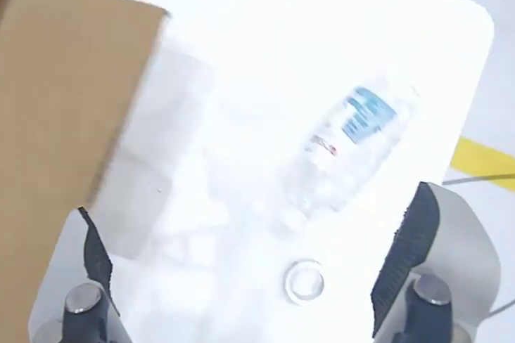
In image coordinates, is the yellow tape strip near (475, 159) located right or left of the bottle? Format: JSON
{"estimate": "right"}

would the bottle travel farther from the camera or closer to it on its way to the yellow tape strip? Format: JSON
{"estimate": "farther"}

